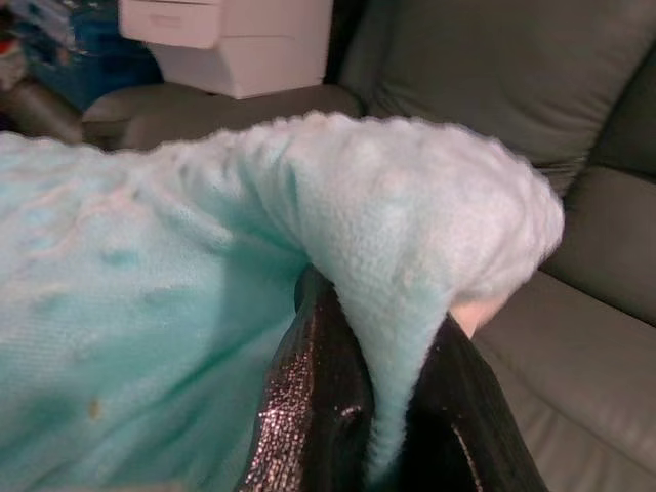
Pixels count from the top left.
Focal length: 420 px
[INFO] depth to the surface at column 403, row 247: 65 mm
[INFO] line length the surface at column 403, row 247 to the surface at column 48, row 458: 92 mm
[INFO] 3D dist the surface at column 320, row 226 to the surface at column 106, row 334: 60 mm
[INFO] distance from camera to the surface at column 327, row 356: 61 mm
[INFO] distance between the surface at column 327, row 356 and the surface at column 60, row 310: 69 mm
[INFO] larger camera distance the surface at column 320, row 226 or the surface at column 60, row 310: The surface at column 60, row 310
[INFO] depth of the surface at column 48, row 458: 94 mm
